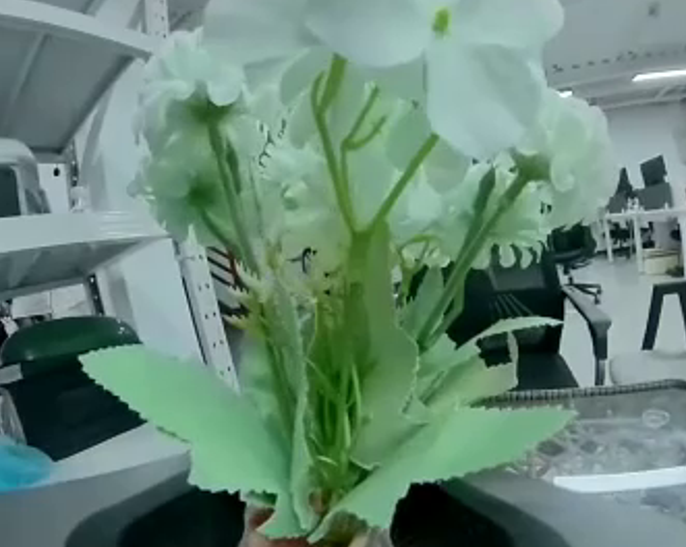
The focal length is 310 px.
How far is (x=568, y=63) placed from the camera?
330.2 cm

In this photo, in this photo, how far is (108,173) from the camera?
82.9cm

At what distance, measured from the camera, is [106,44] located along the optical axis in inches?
18.15

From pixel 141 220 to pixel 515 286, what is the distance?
0.979 metres

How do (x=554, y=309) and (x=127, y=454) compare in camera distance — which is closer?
(x=127, y=454)

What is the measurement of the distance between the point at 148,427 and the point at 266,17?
717 millimetres

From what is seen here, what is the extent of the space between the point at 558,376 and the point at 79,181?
59.41 inches

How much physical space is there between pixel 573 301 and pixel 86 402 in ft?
3.731

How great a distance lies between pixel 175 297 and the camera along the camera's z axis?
3.179 ft

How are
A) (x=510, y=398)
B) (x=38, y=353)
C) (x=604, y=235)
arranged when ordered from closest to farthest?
(x=510, y=398), (x=38, y=353), (x=604, y=235)

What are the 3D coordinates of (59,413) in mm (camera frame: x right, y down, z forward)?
(-517, 248, 407)

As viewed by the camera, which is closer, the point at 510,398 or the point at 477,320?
the point at 510,398

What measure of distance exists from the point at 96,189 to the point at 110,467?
82.3 cm

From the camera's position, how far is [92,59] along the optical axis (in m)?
0.493

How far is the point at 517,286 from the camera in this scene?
0.899 metres

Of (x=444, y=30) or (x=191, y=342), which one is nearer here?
(x=444, y=30)

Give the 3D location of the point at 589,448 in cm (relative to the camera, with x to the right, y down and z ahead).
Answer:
(24.5, 16.4, 23.7)

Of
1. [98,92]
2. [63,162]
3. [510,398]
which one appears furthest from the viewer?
[63,162]

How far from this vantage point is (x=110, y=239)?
16.79 inches

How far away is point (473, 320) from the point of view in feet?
3.173

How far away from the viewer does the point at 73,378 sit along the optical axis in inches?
17.41

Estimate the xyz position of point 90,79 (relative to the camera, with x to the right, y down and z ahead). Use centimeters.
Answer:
(-58.8, -48.0, 55.3)

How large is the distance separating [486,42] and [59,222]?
52.9 centimetres
